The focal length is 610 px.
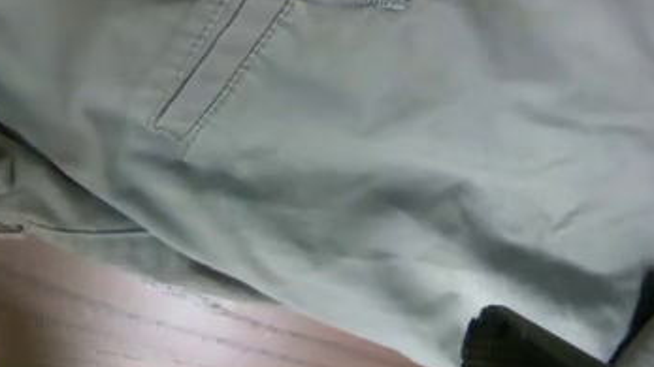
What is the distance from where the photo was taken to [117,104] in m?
0.19

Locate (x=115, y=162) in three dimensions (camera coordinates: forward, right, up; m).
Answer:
(0.200, -0.072, 0.007)

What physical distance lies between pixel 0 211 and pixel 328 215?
0.379 feet

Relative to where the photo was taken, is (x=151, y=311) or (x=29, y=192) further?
(x=151, y=311)

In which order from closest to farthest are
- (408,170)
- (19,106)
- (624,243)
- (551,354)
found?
(551,354), (19,106), (408,170), (624,243)

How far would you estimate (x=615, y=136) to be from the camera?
223 mm

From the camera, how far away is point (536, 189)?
0.23 meters

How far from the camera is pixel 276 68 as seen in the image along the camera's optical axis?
19.4 cm

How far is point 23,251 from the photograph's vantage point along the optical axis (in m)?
0.21

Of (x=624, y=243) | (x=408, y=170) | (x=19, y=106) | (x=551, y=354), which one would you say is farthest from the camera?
(x=624, y=243)

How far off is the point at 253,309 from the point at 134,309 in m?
0.05

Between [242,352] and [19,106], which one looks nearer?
[19,106]

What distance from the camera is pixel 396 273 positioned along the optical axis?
24.1cm

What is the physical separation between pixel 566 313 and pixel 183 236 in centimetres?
15.2

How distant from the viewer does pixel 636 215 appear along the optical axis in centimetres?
24.3

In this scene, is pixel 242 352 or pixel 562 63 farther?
pixel 242 352

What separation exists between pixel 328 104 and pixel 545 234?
9.8 cm

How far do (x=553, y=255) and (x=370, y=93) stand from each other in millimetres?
101

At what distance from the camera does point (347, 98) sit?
0.659ft

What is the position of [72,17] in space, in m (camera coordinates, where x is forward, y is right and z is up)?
(0.174, -0.078, 0.051)

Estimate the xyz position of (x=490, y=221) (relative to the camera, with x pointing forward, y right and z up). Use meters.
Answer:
(0.237, 0.058, -0.013)

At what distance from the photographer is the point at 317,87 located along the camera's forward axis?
199 millimetres

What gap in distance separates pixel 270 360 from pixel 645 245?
0.492 feet
